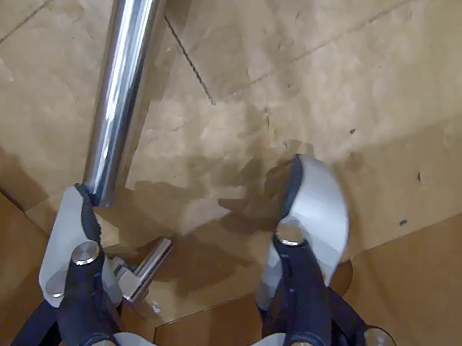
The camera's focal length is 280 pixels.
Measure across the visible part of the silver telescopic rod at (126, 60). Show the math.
Physical size ≈ 1.4 cm
Edges: (104, 56), (145, 64)
Size in pixels = √((145 − 104)² + (64 − 56)²) = 42 px
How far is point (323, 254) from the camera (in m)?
0.091
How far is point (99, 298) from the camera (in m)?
0.074
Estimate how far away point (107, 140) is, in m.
0.109
